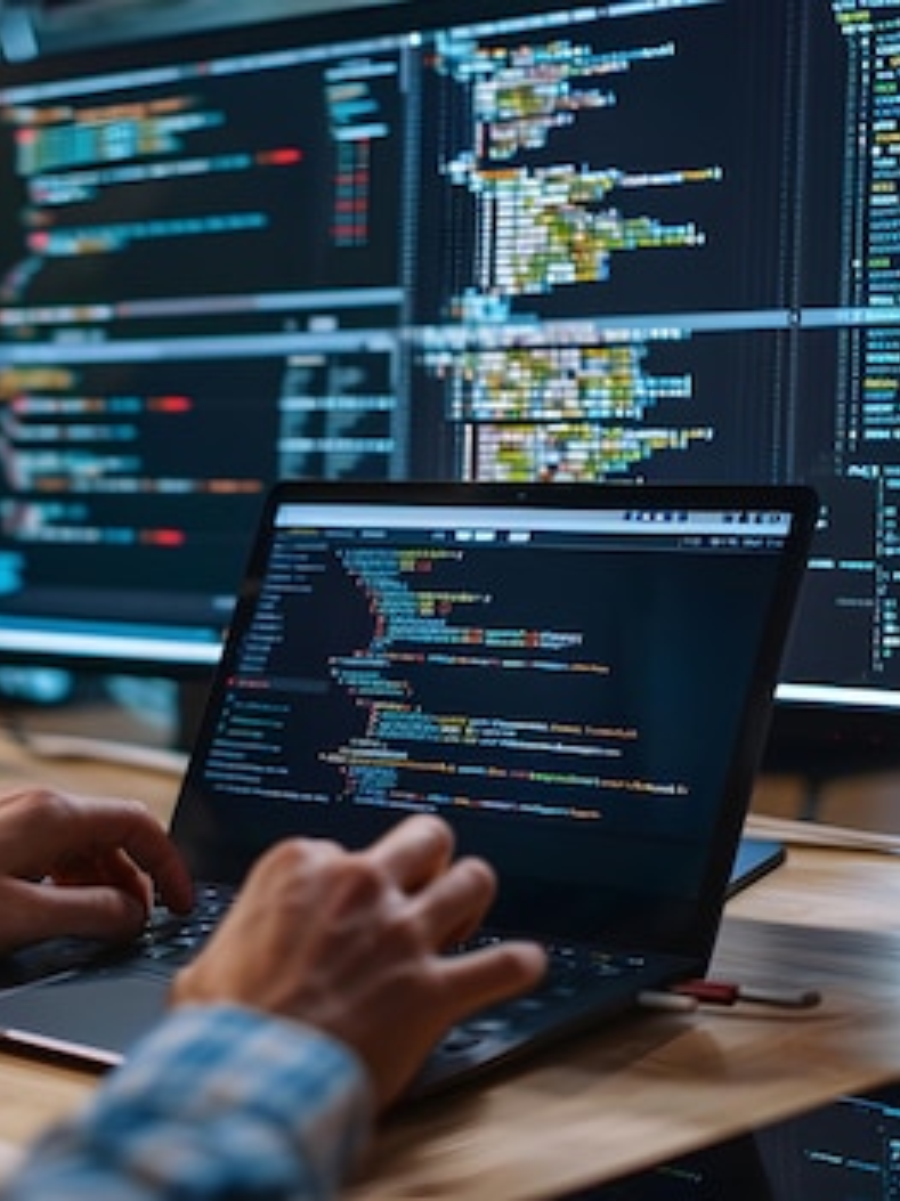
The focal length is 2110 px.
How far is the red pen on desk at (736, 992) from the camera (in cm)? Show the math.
Opposite edges: (669, 988), (820, 1005)
Physical span ≈ 7.0 cm
Apparent span = √((820 − 669)² + (1005 − 988)²) = 152 px
Depth = focal length × physical span / apparent span = 2110 × 7.0 / 152 = 97.2 cm
